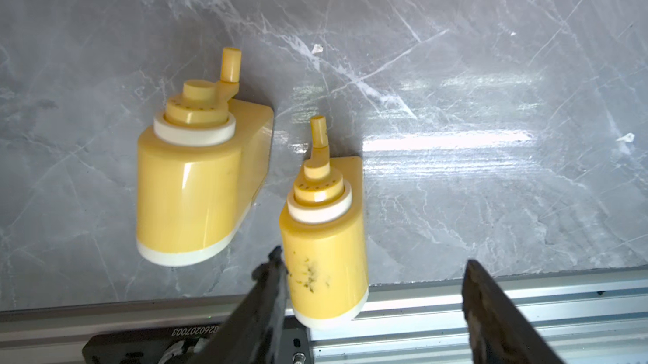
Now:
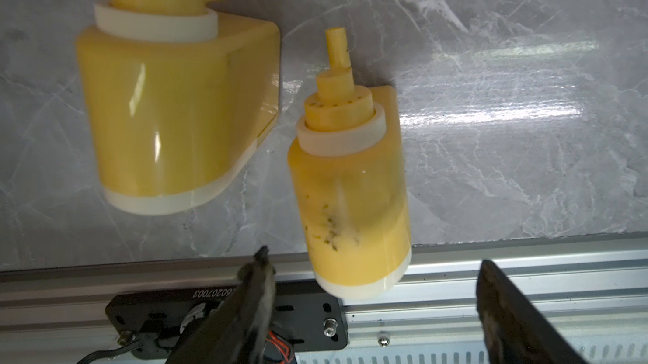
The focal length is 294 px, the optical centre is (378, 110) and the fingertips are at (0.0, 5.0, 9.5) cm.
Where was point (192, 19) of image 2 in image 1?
[222, 128]
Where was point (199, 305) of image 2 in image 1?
[177, 343]
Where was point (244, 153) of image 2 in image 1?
[243, 213]
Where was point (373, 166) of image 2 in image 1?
[342, 231]
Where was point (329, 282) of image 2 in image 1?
[305, 316]
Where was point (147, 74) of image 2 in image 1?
[190, 170]
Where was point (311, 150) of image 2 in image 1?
[298, 218]
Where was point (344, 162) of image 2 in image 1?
[322, 227]
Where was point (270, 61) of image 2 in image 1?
[265, 137]
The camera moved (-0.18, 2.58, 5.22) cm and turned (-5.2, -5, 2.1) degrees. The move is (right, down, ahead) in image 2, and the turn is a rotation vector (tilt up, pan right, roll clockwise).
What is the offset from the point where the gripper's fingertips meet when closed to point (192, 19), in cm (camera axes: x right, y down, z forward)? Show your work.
Match in image 1: (222, 128)
Lens distortion: small, but non-square pixels can throw off triangulation
Depth ≈ 9.7 cm
Right of the camera ≈ -6.1 cm
Down from the camera ≈ -2.8 cm
Offset = (right, down, depth) - fingertips = (-6.1, -2.8, 9.7) - (0.0, 5.0, 9.5) = (-6.1, -7.8, 0.2) cm
Between the fingers? no
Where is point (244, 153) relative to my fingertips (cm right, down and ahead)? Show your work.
Match in image 1: (243, 213)
Lens distortion: small
Corrected for the turn = (243, 213) rotated by (5.2, 5, -2.1) degrees = (279, 185)
Disparity in x = 279 - 244 = 35 px
Pixels from centre = 279 - 378 = -99 px
Depth = (focal length × move right - pixels from centre × move ahead) / disparity = (294 × (-0.18) - (-99) × 5.22) / 35 = (-52.92 - (-516.78)) / 35 = 463.86 / 35 = 13.3 cm
Right of the camera ≈ -6.1 cm
Down from the camera ≈ 1.8 cm
Offset = (right, down, depth) - fingertips = (-6.1, 1.8, 13.3) - (0.0, 5.0, 9.5) = (-6.1, -3.2, 3.8) cm
Between the fingers? no
